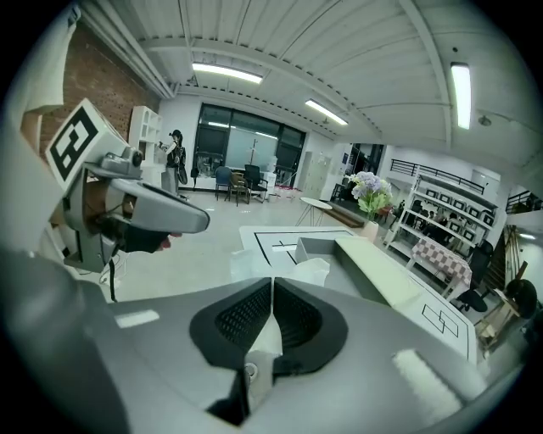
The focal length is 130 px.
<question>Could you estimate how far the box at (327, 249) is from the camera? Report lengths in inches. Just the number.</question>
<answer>14.6</answer>
